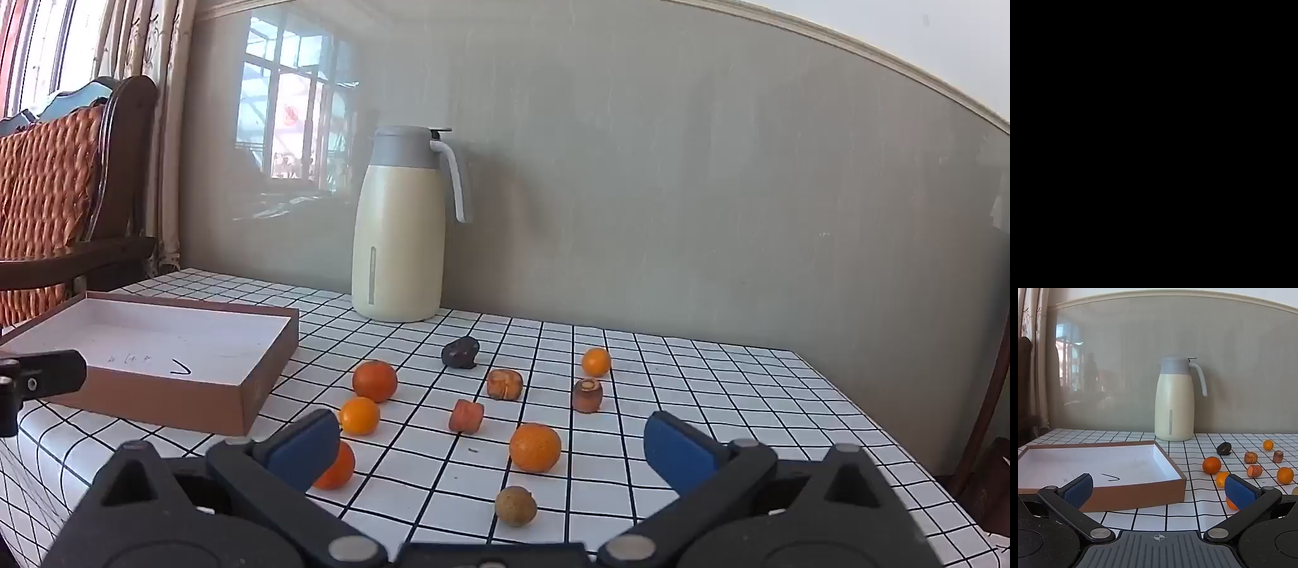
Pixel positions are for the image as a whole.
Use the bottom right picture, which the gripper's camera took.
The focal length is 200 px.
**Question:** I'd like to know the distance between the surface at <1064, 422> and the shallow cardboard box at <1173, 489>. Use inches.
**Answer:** 26.3 inches

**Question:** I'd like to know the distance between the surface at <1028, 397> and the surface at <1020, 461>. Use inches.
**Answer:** 18.6 inches

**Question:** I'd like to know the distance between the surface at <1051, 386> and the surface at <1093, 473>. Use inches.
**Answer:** 22.1 inches

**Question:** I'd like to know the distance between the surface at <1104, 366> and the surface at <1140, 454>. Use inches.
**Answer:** 16.9 inches

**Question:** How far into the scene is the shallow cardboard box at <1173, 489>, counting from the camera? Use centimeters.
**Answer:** 31.2 centimeters

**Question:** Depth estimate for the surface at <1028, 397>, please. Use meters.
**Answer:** 0.718 meters

